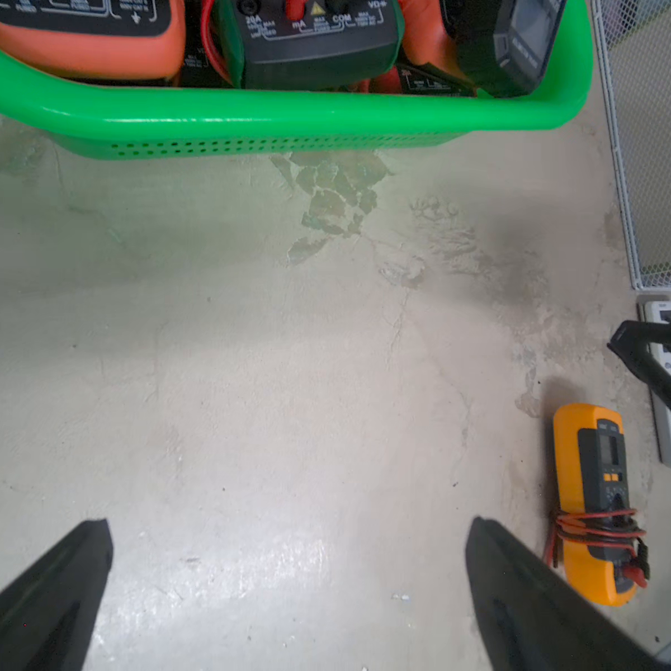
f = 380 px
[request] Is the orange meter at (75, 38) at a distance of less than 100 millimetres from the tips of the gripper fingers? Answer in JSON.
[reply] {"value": false}
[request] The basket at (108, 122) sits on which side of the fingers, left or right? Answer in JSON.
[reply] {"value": "left"}
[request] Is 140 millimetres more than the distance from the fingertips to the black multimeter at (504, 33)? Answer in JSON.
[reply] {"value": false}
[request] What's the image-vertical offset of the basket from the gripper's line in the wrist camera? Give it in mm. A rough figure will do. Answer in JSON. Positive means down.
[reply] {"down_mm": -89}
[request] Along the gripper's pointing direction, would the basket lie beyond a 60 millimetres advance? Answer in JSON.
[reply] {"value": true}
